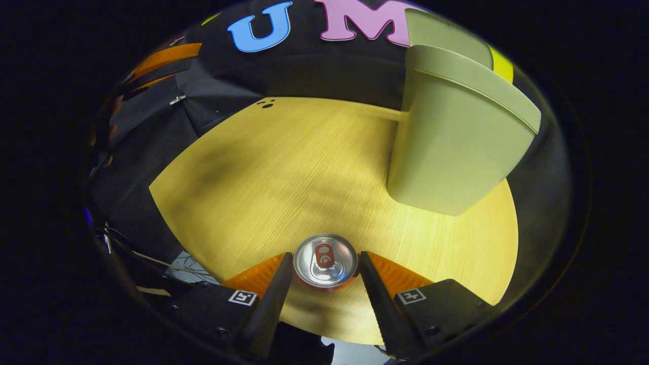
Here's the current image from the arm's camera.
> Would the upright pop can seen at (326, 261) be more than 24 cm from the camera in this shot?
No
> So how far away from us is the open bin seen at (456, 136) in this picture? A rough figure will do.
About 13 cm
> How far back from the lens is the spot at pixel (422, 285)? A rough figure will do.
About 7 cm
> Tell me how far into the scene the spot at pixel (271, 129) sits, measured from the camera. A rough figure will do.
About 46 cm
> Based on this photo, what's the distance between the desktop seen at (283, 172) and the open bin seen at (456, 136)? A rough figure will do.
About 31 cm
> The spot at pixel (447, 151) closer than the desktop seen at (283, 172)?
Yes
